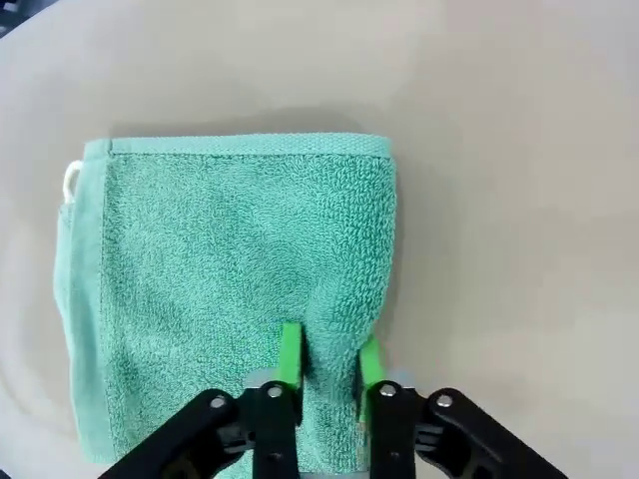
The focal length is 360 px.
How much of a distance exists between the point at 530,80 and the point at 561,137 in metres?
0.028

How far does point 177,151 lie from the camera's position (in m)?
0.142

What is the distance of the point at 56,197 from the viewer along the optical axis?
0.612ft

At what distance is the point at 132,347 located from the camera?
5.95 inches

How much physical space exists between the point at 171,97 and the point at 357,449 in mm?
188

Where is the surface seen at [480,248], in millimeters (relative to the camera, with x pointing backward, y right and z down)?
(-146, 69, 0)

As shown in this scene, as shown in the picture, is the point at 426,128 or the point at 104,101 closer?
the point at 426,128

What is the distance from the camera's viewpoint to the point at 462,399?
3.60 inches

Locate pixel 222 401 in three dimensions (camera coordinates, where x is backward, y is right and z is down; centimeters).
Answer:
(-9.5, -2.8, 4.4)

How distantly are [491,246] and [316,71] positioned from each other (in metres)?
0.107

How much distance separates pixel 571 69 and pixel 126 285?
225 millimetres

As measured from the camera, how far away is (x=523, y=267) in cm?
14.4

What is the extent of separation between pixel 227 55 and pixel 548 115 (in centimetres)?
14.6

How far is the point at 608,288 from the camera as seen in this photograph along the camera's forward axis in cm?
13.6

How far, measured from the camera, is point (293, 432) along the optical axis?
84mm

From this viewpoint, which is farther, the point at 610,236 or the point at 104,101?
the point at 104,101

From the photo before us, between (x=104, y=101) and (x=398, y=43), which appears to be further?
(x=104, y=101)

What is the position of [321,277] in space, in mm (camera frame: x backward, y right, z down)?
(-136, 0, 11)

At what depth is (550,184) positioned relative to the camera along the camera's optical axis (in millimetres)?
133

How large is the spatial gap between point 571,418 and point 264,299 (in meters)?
0.182

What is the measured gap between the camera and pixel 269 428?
0.284 ft
